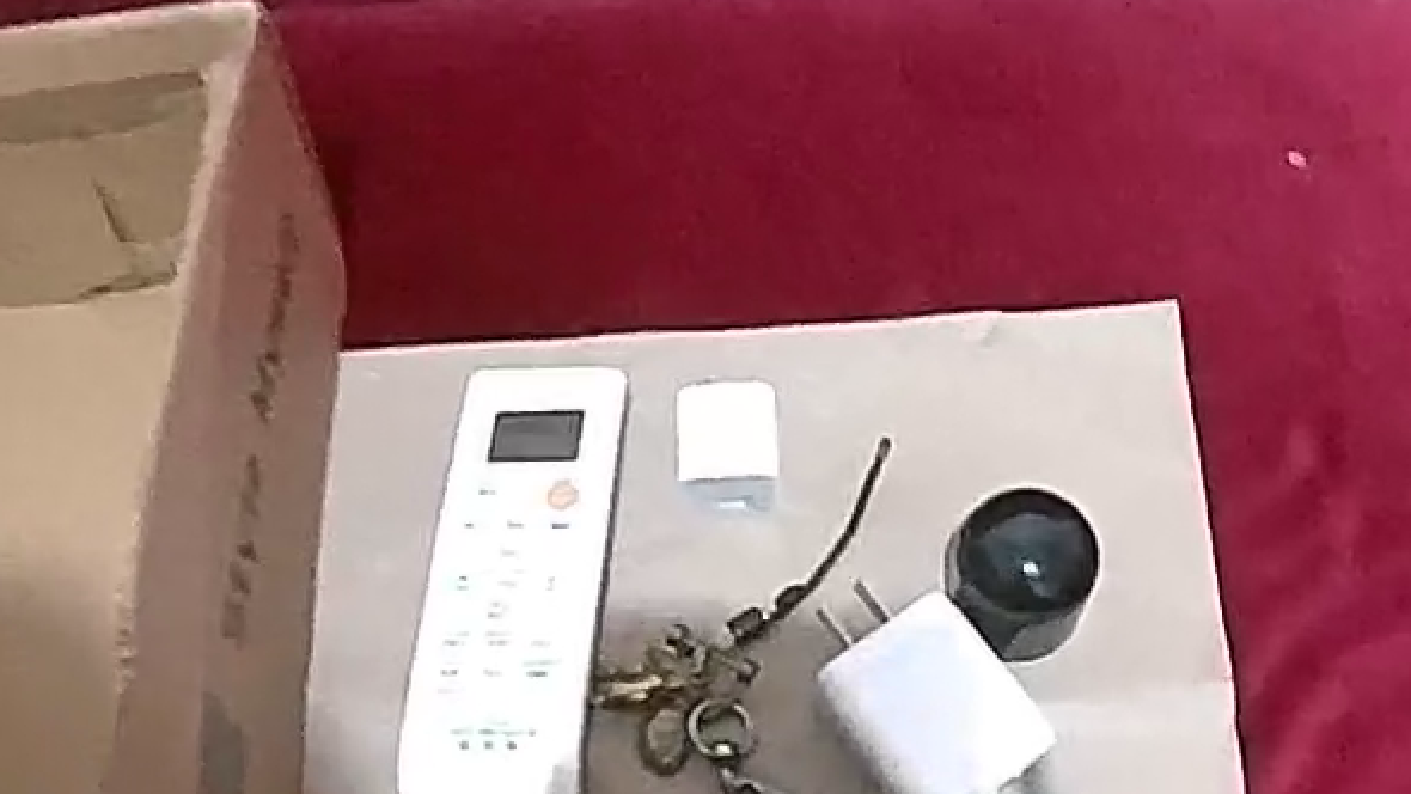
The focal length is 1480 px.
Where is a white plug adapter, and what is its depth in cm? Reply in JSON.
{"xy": [941, 706], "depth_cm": 36.2}
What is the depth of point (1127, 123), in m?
0.503
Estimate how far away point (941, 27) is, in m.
0.532
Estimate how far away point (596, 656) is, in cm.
37.8
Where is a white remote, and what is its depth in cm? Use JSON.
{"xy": [515, 594], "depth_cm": 37.8}
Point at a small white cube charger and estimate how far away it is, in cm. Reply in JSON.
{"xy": [730, 443], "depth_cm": 39.9}
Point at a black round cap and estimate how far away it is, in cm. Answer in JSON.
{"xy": [1029, 575], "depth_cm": 37.0}
